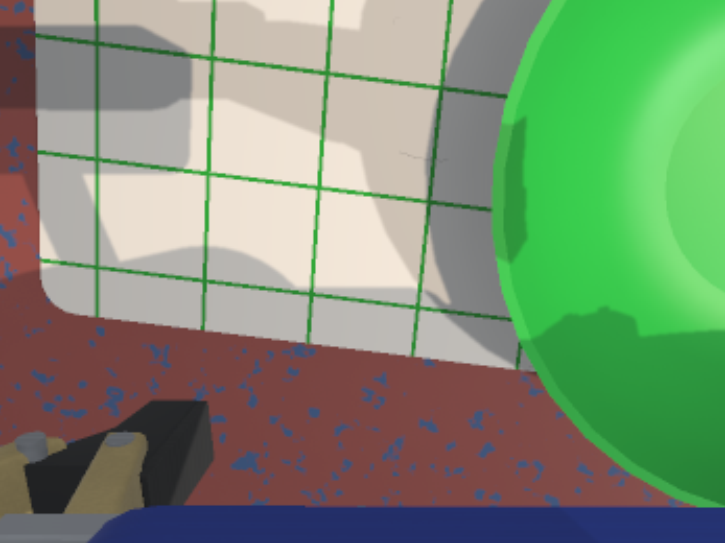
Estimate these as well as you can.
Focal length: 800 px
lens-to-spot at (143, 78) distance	25.6 cm
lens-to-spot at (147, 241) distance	26.8 cm
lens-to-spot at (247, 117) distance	25.3 cm
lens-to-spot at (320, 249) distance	25.9 cm
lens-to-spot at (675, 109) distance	22.6 cm
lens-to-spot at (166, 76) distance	25.5 cm
